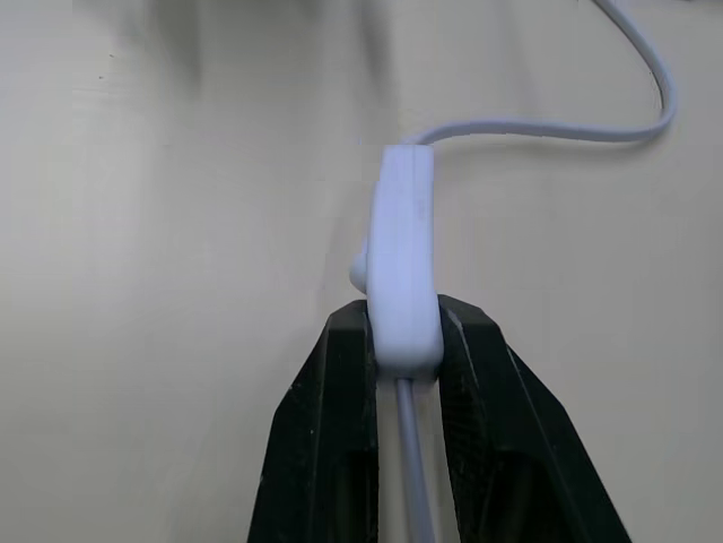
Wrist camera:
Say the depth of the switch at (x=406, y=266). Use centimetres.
about 8.5 centimetres
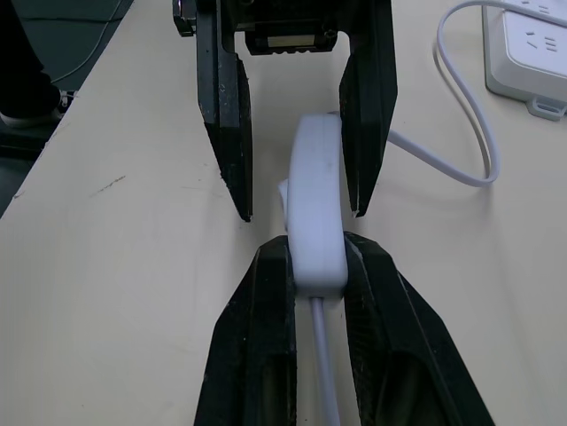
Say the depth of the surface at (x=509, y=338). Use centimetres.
about 16.9 centimetres
